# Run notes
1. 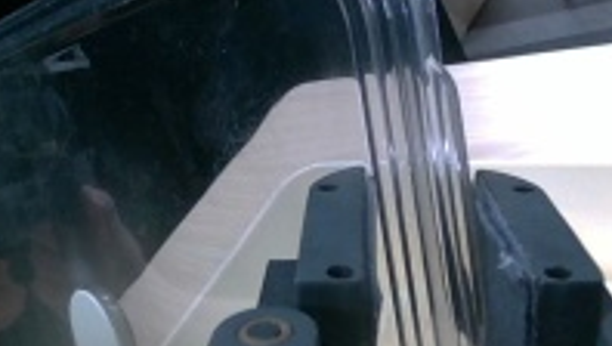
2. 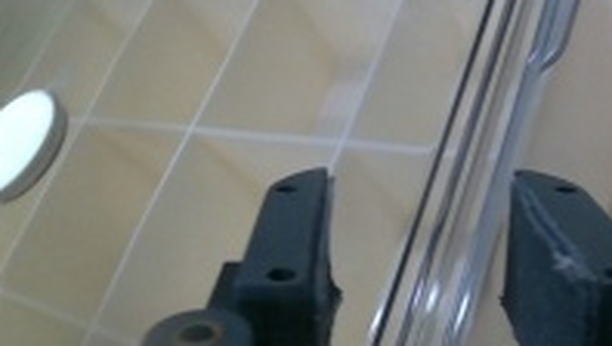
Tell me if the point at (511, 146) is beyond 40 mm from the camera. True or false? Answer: true
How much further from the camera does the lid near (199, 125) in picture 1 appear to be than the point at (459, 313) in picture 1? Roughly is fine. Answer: 109 mm
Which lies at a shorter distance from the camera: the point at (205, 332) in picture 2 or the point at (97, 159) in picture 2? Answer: the point at (205, 332) in picture 2
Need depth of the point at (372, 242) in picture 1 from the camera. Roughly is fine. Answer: 91 mm
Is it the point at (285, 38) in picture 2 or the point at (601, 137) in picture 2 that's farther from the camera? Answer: the point at (285, 38) in picture 2
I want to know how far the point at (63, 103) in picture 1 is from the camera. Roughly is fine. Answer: 256 mm
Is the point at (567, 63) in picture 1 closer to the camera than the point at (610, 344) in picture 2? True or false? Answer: false
